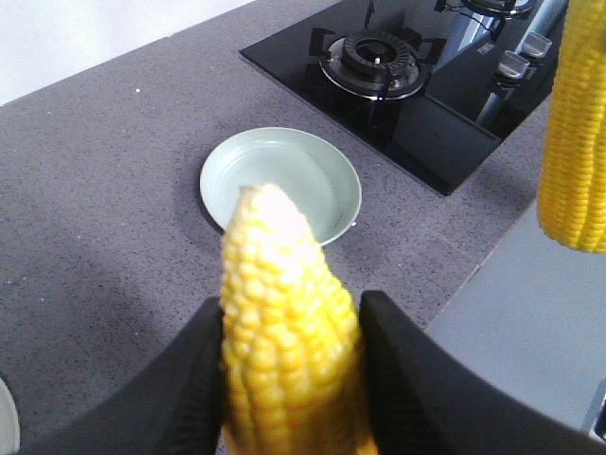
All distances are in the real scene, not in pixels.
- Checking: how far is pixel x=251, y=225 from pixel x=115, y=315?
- roughly 16.8 inches
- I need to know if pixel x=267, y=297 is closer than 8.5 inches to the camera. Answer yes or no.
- yes
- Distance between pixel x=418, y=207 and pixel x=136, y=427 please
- roughly 22.9 inches
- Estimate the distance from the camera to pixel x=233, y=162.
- roughly 24.1 inches
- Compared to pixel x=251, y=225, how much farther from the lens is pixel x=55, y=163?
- roughly 19.0 inches
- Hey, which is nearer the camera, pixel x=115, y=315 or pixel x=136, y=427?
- pixel x=136, y=427
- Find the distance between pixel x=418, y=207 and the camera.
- roughly 24.2 inches
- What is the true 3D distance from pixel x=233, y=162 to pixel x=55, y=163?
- roughly 8.5 inches
